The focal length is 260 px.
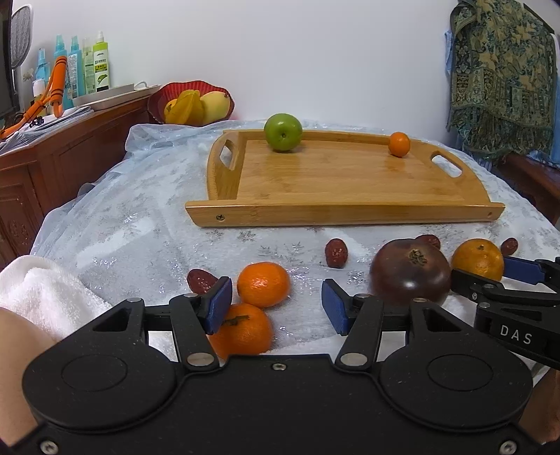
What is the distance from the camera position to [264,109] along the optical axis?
729 millimetres

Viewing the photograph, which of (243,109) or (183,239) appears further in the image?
(243,109)

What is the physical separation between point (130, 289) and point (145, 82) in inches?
28.20

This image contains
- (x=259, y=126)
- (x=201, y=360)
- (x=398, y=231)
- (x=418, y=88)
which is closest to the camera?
(x=201, y=360)

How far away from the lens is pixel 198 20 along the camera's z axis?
1.852 feet

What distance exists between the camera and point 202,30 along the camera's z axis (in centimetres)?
58.5

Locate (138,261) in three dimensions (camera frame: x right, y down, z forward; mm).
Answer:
(-125, 37, 208)

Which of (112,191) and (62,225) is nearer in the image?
(62,225)

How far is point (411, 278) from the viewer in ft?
0.500

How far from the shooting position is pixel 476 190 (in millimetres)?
278

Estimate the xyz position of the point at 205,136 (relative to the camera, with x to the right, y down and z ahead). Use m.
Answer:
(-0.139, -0.160, 0.467)

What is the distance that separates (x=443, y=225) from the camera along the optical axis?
0.837 ft

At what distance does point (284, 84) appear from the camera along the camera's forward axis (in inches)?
27.12

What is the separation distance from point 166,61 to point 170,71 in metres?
0.037

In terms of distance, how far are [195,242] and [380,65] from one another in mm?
747

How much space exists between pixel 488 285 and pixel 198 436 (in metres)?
0.179

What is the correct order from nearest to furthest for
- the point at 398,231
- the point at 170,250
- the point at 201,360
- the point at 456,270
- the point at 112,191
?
the point at 201,360
the point at 456,270
the point at 170,250
the point at 398,231
the point at 112,191

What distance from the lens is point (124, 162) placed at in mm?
409

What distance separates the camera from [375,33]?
588 mm

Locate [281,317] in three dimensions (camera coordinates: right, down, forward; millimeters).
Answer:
(2, 66, 170)

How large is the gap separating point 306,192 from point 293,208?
61 millimetres

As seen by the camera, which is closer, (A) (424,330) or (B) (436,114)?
(A) (424,330)

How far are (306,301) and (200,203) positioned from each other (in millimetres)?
125
